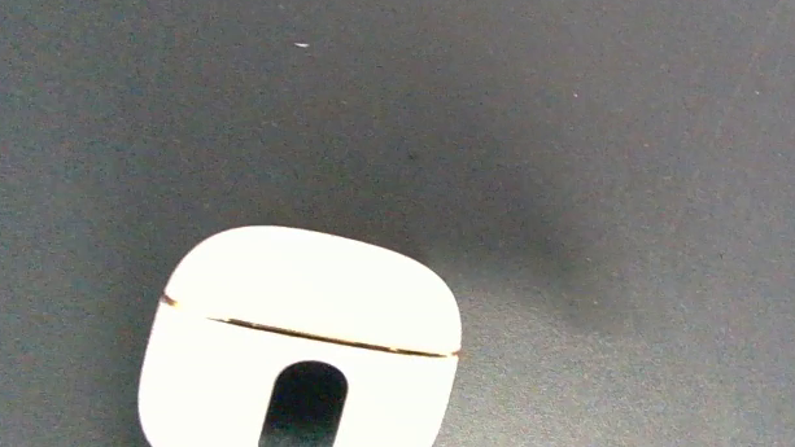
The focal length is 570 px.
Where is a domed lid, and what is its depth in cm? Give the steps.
Pixel: (301, 281)
Endpoints: (181, 259), (458, 311)
Span in the image = √((458 − 181)² + (311 − 259)²) = 282 px
Real span ≈ 4.9 cm
Distance = focal length × real span ÷ span in the image = 570 × 4.9 ÷ 282 = 9.9 cm
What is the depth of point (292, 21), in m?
0.109
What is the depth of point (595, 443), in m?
0.131
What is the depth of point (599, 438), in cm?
13.1
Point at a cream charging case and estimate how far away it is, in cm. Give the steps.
Pixel: (297, 375)
Endpoints: (150, 334), (449, 394)
Span in the image = √((449 − 150)² + (394 − 334)²) = 305 px
Real span ≈ 5.2 cm
Distance = focal length × real span ÷ span in the image = 570 × 5.2 ÷ 305 = 9.7 cm
